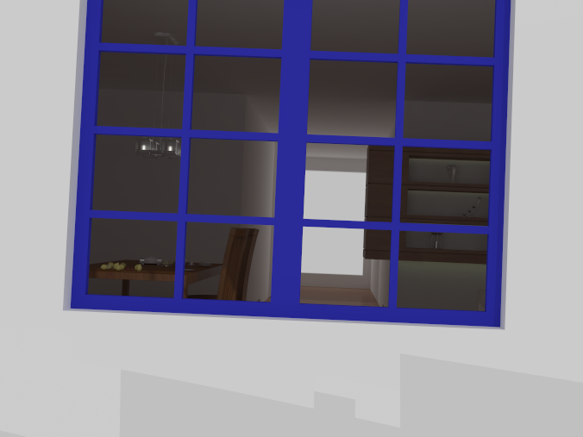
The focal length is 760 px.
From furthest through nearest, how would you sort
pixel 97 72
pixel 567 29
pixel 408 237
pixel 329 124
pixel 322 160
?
pixel 322 160 > pixel 329 124 > pixel 408 237 > pixel 97 72 > pixel 567 29

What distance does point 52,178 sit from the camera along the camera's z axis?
301cm

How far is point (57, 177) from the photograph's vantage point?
3012 mm

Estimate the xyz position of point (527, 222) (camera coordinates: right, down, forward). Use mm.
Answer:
(905, 17, 2897)

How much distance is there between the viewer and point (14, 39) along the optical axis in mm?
3034

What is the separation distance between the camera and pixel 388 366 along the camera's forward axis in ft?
9.58

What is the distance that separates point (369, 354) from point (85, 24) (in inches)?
68.1

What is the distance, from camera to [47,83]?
3023mm

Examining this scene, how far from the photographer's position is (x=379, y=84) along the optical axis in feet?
23.9

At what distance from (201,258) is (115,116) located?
5.86ft

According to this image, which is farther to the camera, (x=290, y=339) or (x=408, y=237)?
(x=408, y=237)

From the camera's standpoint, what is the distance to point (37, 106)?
3.02m

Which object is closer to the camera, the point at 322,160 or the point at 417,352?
the point at 417,352

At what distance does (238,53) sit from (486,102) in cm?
543

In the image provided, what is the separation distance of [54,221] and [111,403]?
29.0 inches

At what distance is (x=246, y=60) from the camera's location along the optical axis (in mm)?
6569

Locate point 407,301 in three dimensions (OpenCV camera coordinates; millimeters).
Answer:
(1230, 876, 8071)

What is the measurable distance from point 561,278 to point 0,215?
2.18 m

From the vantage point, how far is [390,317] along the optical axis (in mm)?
3007

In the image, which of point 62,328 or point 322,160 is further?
point 322,160

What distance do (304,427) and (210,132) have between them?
1210mm

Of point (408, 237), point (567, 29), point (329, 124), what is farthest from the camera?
point (329, 124)

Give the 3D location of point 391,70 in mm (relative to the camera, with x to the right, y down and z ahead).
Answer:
(874, -1301, 6650)
